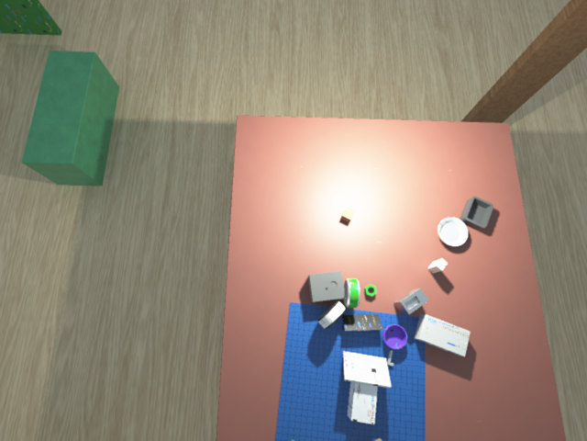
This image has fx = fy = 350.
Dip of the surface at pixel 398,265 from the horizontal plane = 0°
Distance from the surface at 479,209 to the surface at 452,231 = 130 millimetres
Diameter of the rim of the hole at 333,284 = 22 millimetres
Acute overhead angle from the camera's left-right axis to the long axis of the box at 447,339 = 21°
